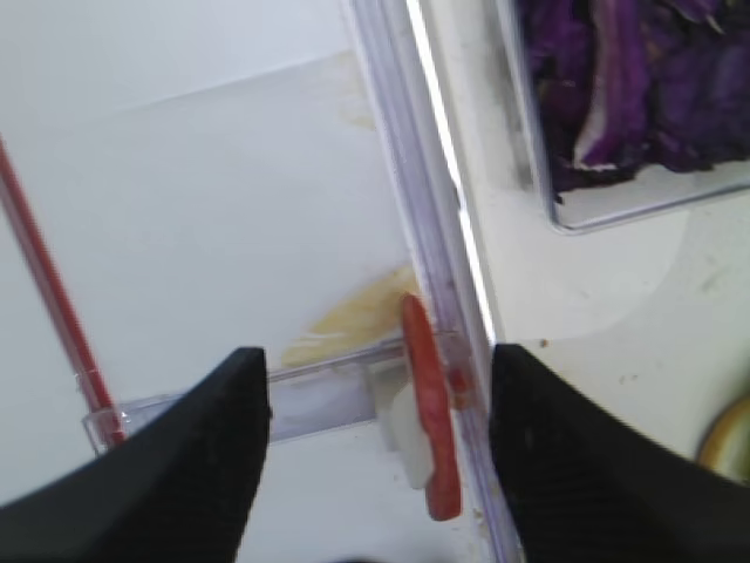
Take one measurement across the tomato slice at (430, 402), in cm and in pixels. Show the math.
True span: about 9.0 cm
Edges: (416, 297), (447, 519)
Span in pixels = sqrt((447 - 416)^2 + (519 - 297)^2) = 224 px
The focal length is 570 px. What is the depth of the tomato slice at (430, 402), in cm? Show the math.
Distance = focal length * true span / span in pixels = 570 * 9.0 / 224 = 22.9 cm
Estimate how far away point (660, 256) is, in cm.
25.6
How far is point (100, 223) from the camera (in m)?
0.25
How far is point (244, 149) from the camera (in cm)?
24.1
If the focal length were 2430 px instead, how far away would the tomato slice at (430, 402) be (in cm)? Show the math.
Distance = focal length * true span / span in pixels = 2430 * 9.0 / 224 = 97.6 cm
